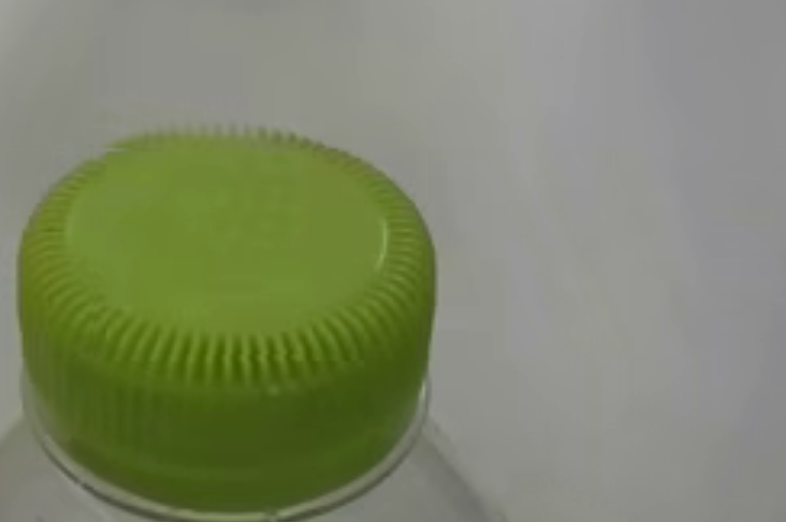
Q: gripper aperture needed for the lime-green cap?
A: 29 mm
